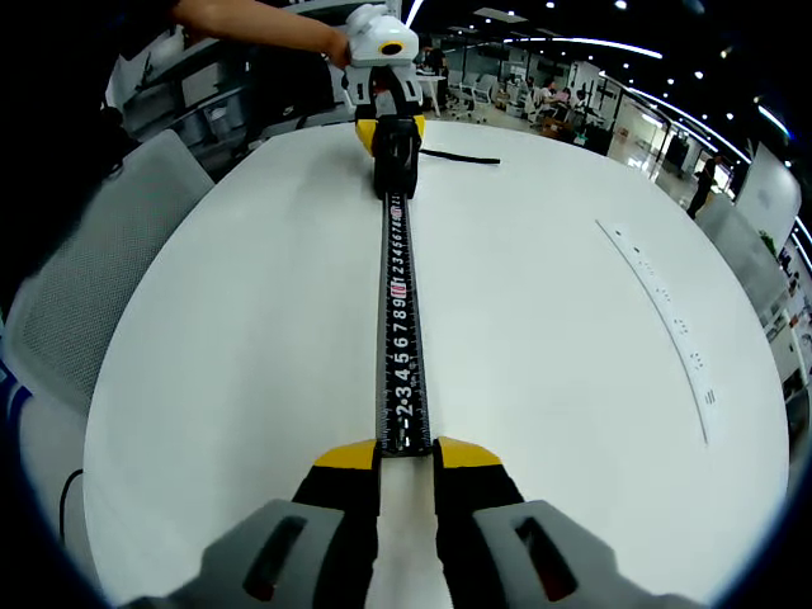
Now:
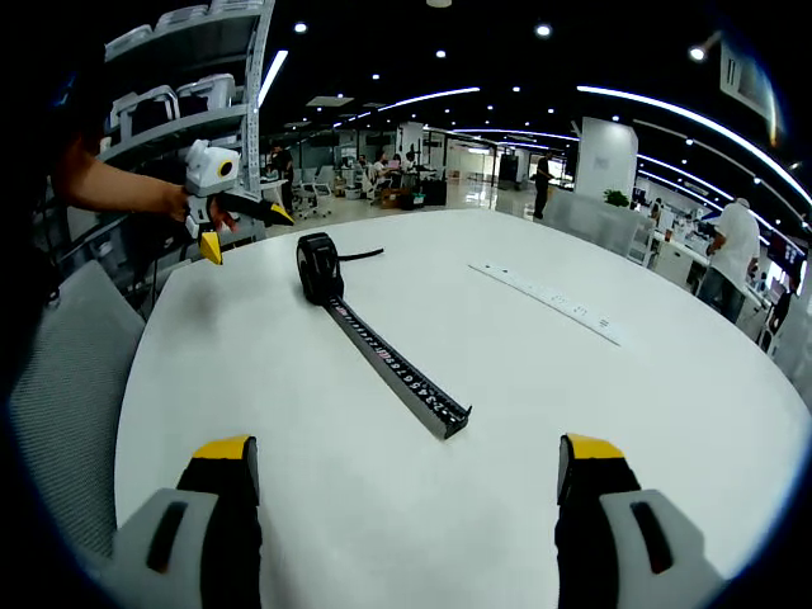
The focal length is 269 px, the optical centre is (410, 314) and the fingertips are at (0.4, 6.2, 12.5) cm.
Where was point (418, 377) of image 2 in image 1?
[413, 331]
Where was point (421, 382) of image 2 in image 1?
[411, 339]
